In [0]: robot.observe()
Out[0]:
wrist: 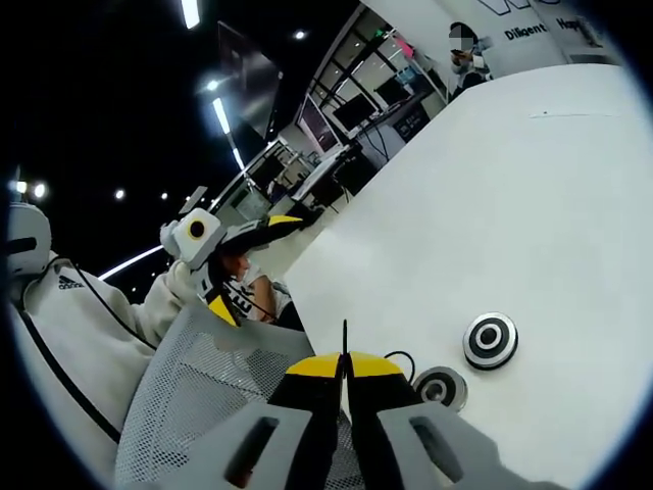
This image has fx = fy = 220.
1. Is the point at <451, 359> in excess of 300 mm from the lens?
nope
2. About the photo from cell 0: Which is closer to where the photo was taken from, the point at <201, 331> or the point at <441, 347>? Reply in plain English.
The point at <441, 347> is the nearer one.
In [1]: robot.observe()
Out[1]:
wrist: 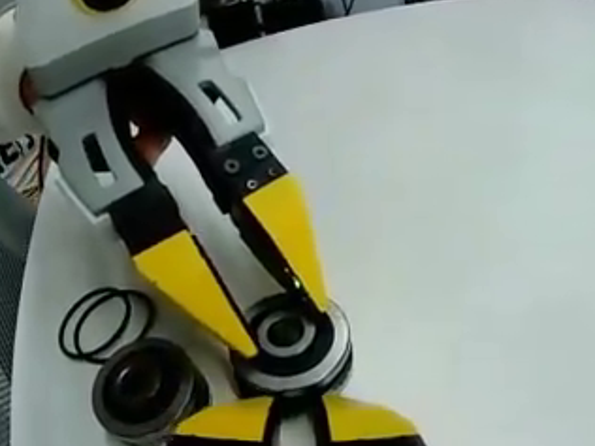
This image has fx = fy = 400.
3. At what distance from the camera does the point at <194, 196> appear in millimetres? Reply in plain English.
Somewhere near 242 mm.
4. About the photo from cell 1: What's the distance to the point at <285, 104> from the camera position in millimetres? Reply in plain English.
I'd estimate 334 mm.
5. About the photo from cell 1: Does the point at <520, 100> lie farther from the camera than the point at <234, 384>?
yep
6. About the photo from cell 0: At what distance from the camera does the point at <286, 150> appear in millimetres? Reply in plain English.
Estimated at 4896 mm.
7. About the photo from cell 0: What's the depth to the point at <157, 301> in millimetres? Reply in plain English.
The depth is 265 mm.
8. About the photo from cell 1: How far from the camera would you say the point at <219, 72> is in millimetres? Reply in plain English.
Its depth is about 154 mm.
